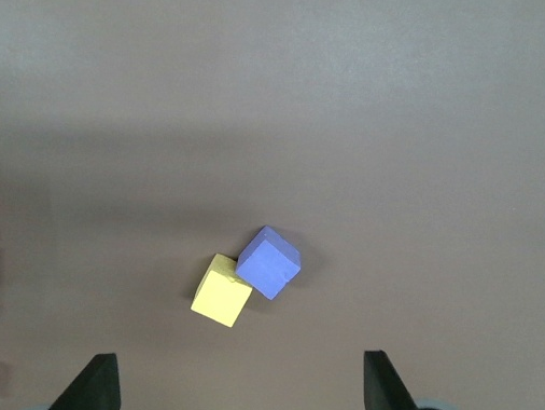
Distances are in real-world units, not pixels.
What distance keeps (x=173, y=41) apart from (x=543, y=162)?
488 mm

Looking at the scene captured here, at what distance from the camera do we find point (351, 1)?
48.6 cm

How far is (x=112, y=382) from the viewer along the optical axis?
153 mm

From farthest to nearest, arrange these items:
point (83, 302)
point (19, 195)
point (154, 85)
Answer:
1. point (83, 302)
2. point (19, 195)
3. point (154, 85)

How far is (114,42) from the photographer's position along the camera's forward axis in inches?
19.88

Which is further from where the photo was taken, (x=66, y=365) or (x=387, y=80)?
(x=66, y=365)

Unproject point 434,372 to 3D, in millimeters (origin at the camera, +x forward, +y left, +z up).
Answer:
(616, -241, -249)

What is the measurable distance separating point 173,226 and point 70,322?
22.2 centimetres

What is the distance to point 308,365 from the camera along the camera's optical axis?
2.024 ft

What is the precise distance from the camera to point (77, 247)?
57.7cm

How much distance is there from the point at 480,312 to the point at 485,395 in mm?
142

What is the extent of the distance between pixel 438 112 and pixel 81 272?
527 millimetres

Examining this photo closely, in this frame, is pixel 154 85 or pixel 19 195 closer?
pixel 154 85

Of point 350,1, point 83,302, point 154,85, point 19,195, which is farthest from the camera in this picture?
point 83,302

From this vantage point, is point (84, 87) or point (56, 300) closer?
point (84, 87)

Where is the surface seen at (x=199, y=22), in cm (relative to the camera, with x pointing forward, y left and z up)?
(49.6, 8.7, 21.8)

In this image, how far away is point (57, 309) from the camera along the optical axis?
603 millimetres

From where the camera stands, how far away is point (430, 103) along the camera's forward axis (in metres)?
0.515

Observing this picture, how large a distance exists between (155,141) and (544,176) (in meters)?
0.503

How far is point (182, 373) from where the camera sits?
626 mm

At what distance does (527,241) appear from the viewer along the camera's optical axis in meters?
0.558

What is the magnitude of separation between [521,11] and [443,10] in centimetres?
9.1

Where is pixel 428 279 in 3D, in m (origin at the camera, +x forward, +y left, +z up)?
(0.577, -0.216, -0.104)
